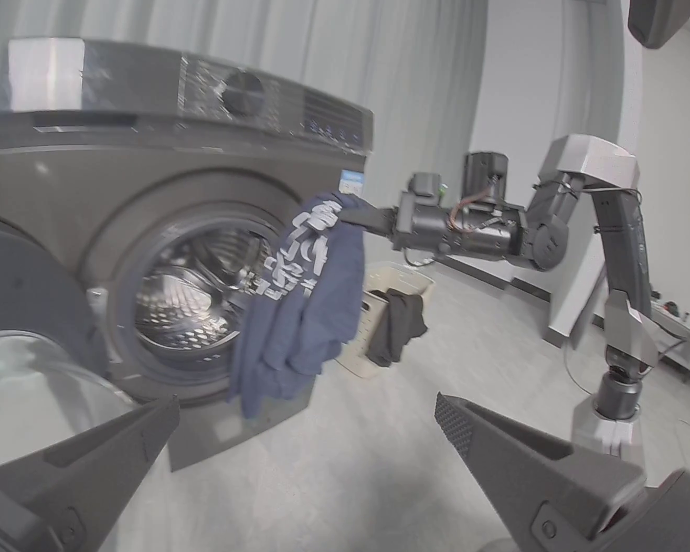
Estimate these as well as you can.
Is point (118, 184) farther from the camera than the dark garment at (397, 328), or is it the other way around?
the dark garment at (397, 328)
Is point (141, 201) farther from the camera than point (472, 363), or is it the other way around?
point (472, 363)
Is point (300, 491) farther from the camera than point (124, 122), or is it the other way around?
point (300, 491)
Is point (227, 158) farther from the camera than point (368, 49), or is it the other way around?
point (368, 49)
